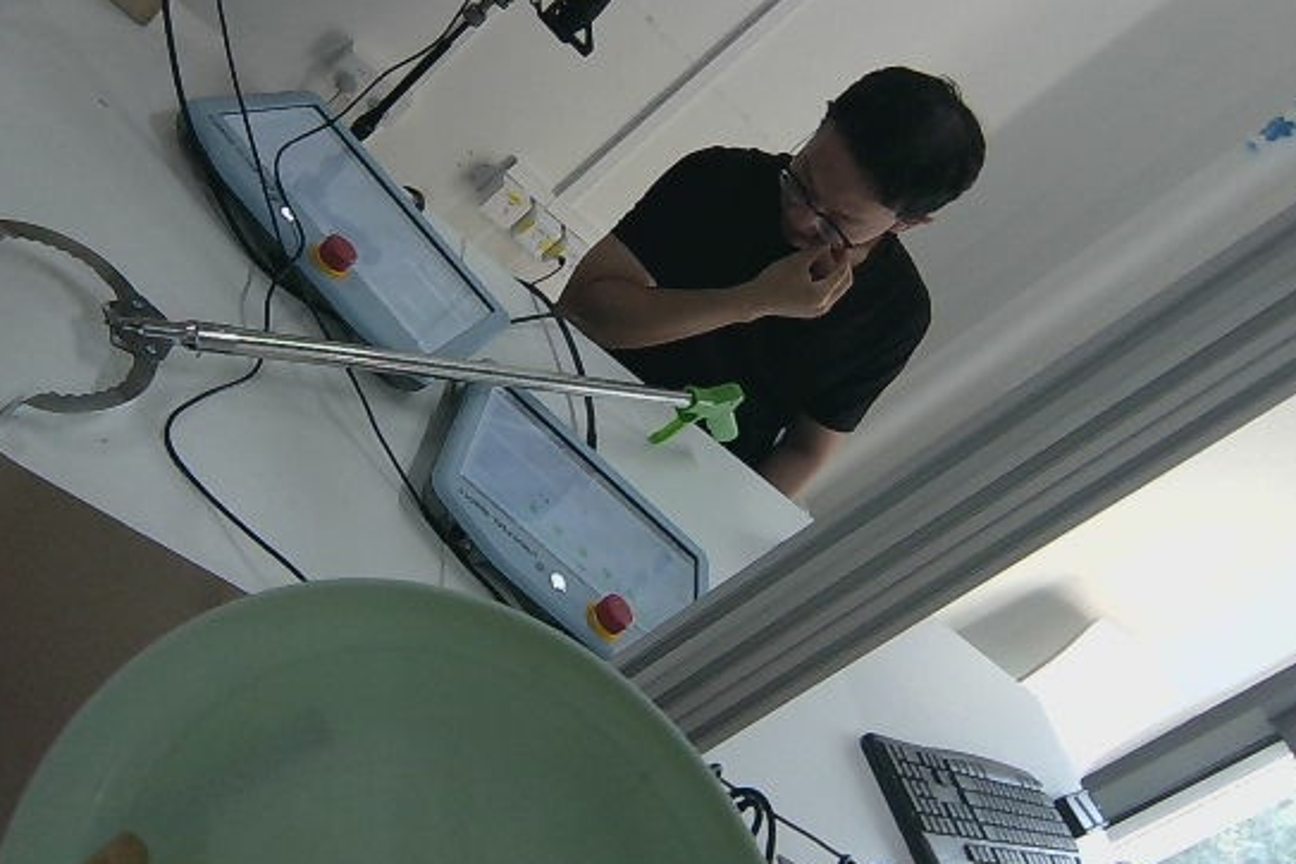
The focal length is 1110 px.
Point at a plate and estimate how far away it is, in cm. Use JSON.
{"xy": [325, 736], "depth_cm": 25.3}
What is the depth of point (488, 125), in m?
2.501
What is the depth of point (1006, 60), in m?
2.469
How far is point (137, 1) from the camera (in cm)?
95.8
